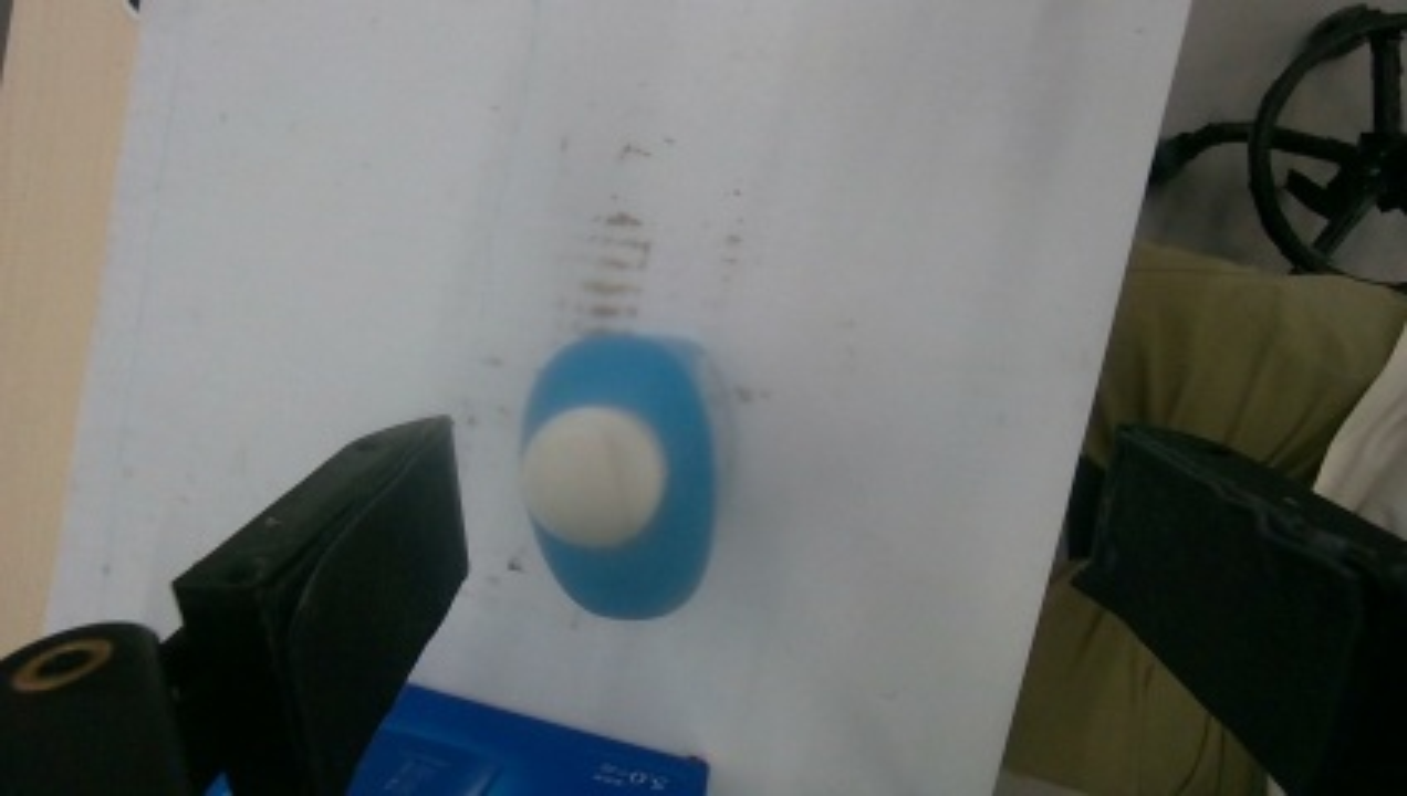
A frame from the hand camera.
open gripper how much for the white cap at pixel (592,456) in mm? Edge to edge, the white cap at pixel (592,456) spans 33 mm.
